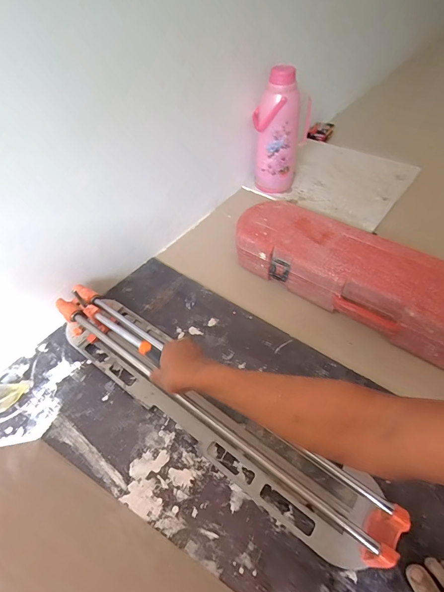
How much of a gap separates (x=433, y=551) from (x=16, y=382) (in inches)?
33.29

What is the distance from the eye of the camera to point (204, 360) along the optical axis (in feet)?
1.530

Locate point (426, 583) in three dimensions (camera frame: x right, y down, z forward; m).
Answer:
(0.291, 0.409, 0.443)

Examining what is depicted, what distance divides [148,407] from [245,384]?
309 mm

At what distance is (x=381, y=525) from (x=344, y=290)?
43.9 centimetres

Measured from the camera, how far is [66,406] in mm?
659

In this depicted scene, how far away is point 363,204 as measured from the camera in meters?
1.058

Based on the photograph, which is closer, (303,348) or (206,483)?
(206,483)

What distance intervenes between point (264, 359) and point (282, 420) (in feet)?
1.069

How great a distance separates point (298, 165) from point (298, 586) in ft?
3.909

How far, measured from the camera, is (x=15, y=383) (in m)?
0.688

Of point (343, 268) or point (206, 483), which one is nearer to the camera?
point (206, 483)

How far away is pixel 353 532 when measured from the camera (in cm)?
43.5

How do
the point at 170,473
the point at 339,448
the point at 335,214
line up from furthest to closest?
the point at 335,214, the point at 170,473, the point at 339,448

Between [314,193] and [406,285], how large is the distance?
57.8cm

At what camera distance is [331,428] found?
0.359 meters

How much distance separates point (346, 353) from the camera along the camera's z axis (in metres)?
0.769

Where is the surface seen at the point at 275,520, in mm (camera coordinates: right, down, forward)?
(89, 369, 514)

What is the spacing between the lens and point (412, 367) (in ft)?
2.335

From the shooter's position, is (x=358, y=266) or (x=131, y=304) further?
(x=131, y=304)

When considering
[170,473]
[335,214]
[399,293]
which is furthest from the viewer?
[335,214]

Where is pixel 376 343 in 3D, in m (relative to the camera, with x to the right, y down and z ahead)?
(0.362, 0.112, 0.731)

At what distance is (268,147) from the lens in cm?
100.6
